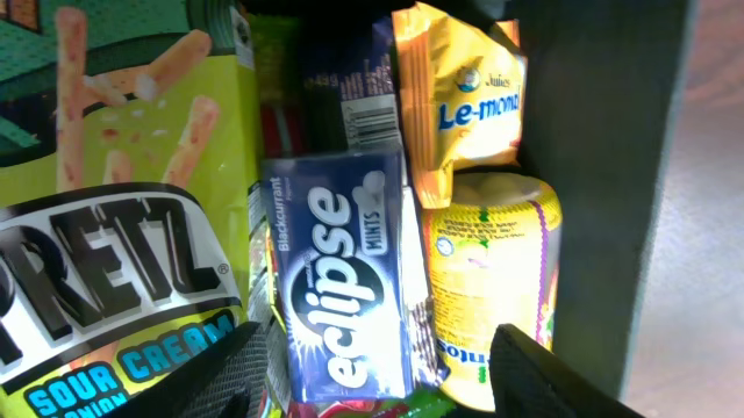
the yellow cracker packet at [463, 69] left-right offset:
Right by 2.8 cm.
depth reading for the yellow cracker packet at [463, 69]:
11.8 cm.
tool-frame up/down offset to the yellow cracker packet at [463, 69]:
Up by 6.0 cm.
